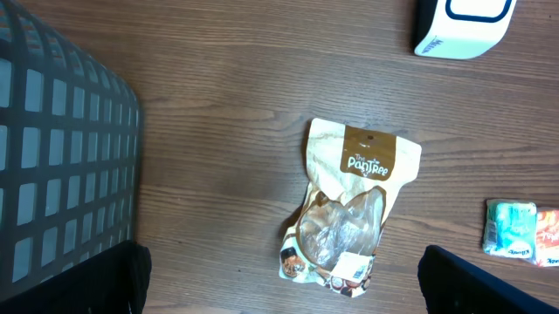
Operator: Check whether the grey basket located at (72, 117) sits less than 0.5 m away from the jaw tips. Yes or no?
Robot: yes
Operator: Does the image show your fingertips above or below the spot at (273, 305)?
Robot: above
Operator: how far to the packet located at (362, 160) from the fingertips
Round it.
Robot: 27 cm
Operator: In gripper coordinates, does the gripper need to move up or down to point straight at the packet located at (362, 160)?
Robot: down
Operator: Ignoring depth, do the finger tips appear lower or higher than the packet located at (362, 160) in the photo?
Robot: lower
